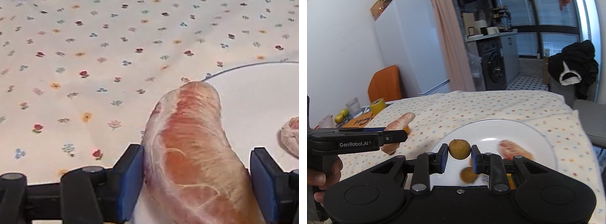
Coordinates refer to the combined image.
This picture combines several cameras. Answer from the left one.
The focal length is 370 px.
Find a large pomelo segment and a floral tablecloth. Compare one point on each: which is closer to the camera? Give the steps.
Large pomelo segment: pixel (203, 162), depth ≈ 14.0 cm
Floral tablecloth: pixel (54, 59), depth ≈ 29.9 cm
Compare the depths: 14.0 < 29.9
Answer: large pomelo segment
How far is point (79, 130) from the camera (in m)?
0.237
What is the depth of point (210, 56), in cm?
31.6
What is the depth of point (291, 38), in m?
0.355
